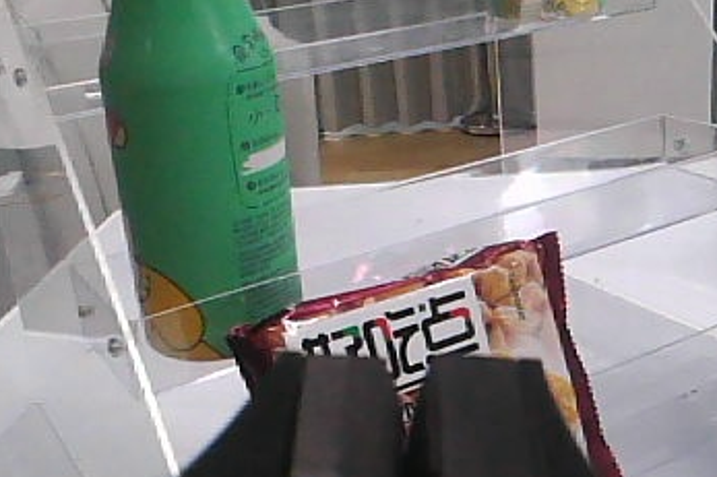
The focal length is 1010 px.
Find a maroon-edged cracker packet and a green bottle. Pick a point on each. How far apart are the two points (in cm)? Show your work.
Maroon-edged cracker packet: at (461, 329), depth ≈ 38.8 cm
Green bottle: at (186, 100), depth ≈ 36.1 cm
Offset in the image plane ≈ 13.1 cm
Depth offset = 38.8 − 36.1 = 2.7 cm
Straight-line distance = √(offset in the image plane² + depth offset²) = √(13.1² + 2.7²) = 13.4 cm
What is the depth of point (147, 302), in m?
0.39
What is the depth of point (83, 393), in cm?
59.8
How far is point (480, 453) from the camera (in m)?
0.09
